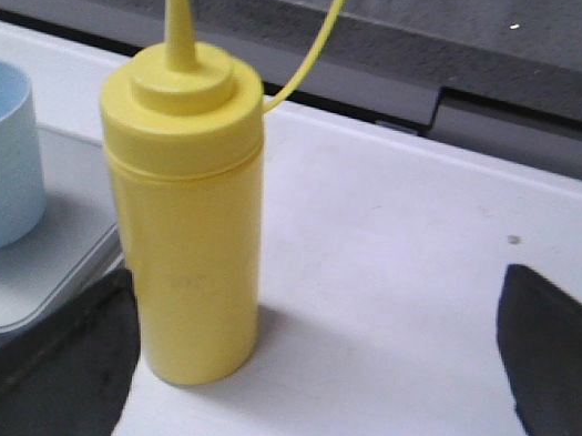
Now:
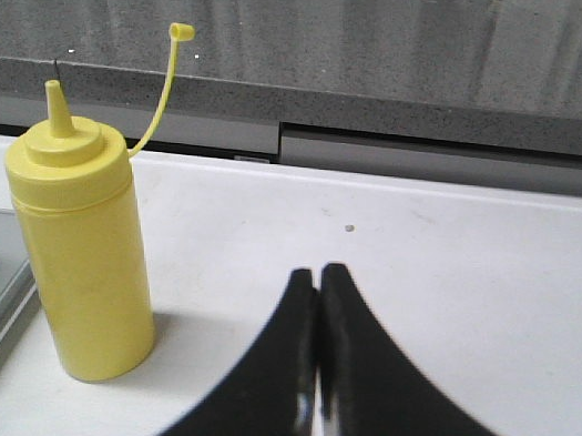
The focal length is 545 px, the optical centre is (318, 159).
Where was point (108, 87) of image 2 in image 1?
[247, 15]
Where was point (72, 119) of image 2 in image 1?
[197, 46]
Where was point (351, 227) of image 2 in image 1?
[517, 239]
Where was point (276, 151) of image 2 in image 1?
[428, 122]
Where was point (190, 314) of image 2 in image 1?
[303, 314]
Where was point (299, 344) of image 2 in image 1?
on the gripper
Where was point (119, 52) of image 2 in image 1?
out of view
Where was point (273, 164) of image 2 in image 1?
[422, 138]
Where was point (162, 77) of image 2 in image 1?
[311, 11]
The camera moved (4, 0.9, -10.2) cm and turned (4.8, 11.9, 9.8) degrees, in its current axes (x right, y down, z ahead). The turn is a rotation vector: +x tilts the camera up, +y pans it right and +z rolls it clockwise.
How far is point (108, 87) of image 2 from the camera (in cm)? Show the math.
Same point in image 1: (247, 15)
Lens distortion: small
Without the rotation = (247, 15) rotated by (-4.8, -11.9, -9.8) degrees = (109, 81)
Shift in y = 81 - 87 = -6 px, too small to triangulate
Depth ≈ 55.4 cm
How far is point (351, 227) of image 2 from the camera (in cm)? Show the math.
Same point in image 1: (517, 239)
Lens distortion: small
Without the rotation = (517, 239) rotated by (-4.8, -11.9, -9.8) degrees = (412, 256)
Shift in x = 412 - 351 = 61 px
Pixels from centre = 412 - 318 = 94 px
Depth = (focal length × move right - pixels from centre × move ahead) / shift = (545 × 4 - 94 × (-10.2)) / 61 = (2180 - (-958.8)) / 61 = 3138.8 / 61 = 51.5 cm
